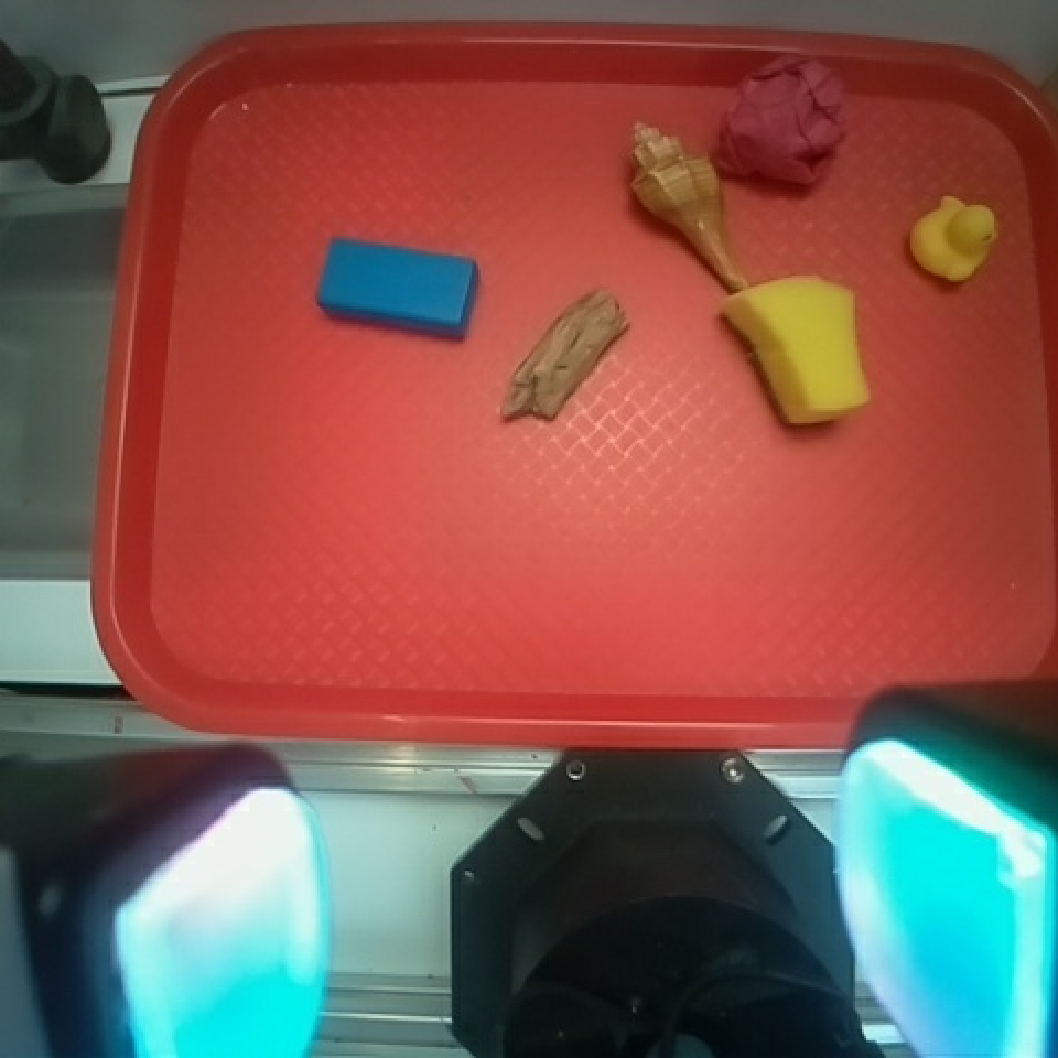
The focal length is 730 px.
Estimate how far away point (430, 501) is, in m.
0.296
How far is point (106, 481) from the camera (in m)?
0.285
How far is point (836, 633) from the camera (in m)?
0.294
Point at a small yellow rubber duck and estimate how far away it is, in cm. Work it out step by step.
Position in the image: (951, 241)
Endpoints: (933, 274), (968, 205)
Size in the image = √((968 - 933)² + (274 - 205)²) = 77 px
Physical size ≈ 2.9 cm
Distance = focal length · physical size / size in the image = 730 · 2.9 / 77 = 27.5 cm
